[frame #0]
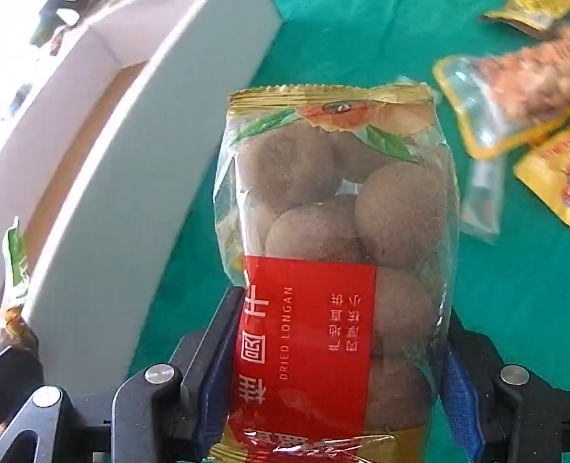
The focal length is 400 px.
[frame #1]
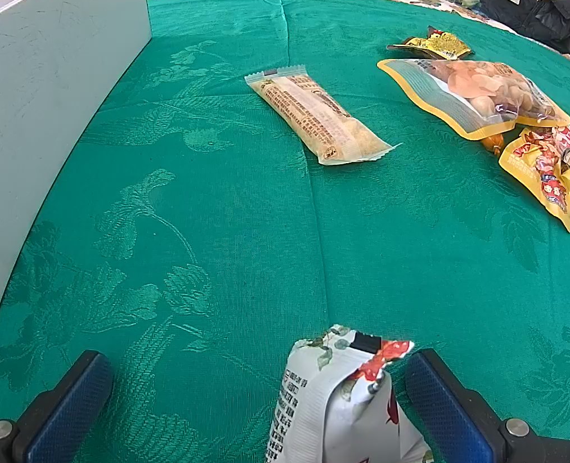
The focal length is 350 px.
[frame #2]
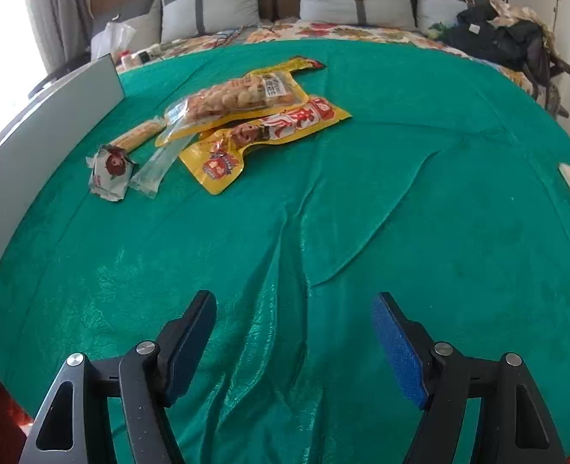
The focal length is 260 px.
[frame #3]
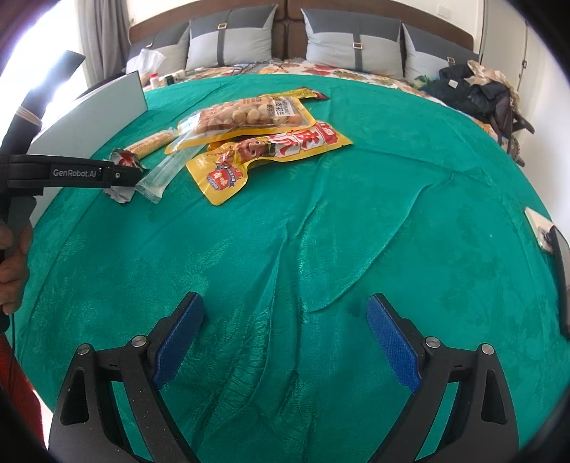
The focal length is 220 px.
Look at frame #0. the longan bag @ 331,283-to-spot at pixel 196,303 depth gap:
0.202 m.
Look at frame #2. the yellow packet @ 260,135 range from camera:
0.207 m.
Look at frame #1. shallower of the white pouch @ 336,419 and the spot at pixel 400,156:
The white pouch @ 336,419.
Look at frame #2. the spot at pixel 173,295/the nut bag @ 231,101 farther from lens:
The nut bag @ 231,101.
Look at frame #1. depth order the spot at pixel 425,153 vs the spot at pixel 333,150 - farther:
The spot at pixel 425,153.
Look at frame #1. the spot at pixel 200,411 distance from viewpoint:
0.096 m.
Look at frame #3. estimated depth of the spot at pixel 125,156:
0.160 m.
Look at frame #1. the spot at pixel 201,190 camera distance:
0.157 m.
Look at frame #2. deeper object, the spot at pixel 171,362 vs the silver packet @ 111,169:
The silver packet @ 111,169.
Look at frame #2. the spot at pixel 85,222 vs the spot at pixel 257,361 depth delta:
0.074 m.
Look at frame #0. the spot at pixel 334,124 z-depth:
0.108 m.
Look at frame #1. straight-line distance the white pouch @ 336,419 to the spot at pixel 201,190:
0.118 m.
